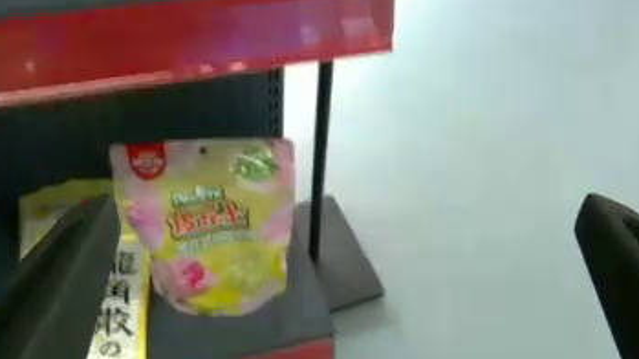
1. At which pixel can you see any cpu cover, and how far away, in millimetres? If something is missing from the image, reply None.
None
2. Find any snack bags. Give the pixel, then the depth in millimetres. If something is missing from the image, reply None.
202,228, 601 millimeters
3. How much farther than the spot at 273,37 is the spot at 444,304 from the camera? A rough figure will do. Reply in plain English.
Looks like 996 millimeters.
